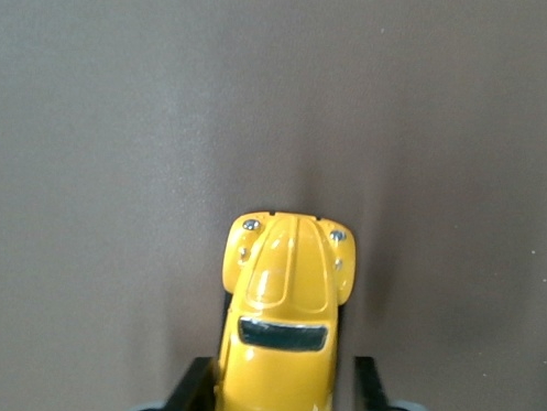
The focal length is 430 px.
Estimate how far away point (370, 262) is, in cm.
17.2
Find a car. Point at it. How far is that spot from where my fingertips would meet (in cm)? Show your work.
Where the fingertips would meet: pixel (283, 377), depth: about 16.4 cm
Car: pixel (281, 338), depth: about 14.3 cm
Forward = object depth - fingertip depth = 14.3 - 16.4 = -2.1 cm
Right of the fingertips: about 0.1 cm
Down from the fingertips: about -2.1 cm
Total distance = sqrt(forward^2 + right^2 + down^2) = sqrt((-2.1)^2 + 0.1^2 + (-2.1)^2) = 3.0 cm
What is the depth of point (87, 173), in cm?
16.2
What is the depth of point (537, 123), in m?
0.170
